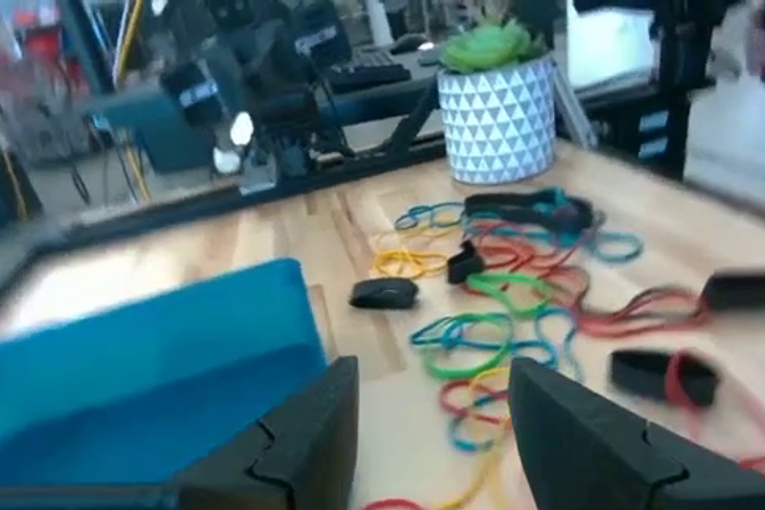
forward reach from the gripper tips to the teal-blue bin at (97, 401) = 17.4 cm
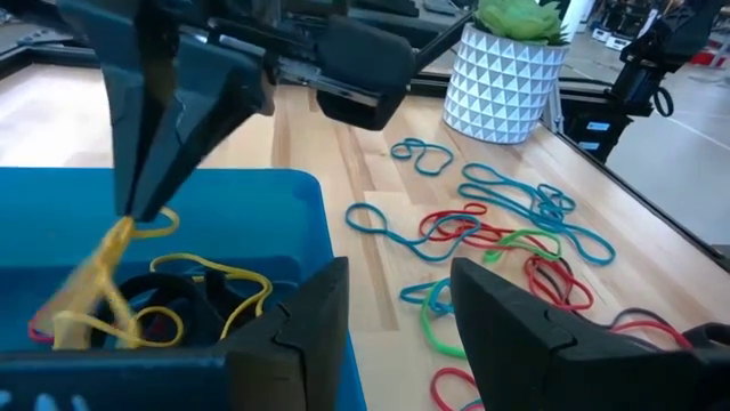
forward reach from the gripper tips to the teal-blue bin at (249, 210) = 13.1 cm
